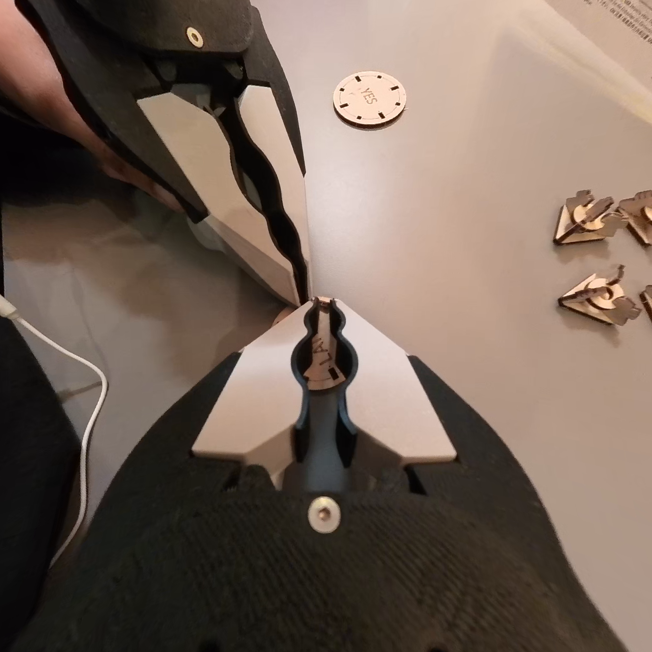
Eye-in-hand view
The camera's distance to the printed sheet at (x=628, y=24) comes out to 7.2 inches.
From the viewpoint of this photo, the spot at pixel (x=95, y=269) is 6.8 inches away.
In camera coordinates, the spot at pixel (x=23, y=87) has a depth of 4.3 inches.
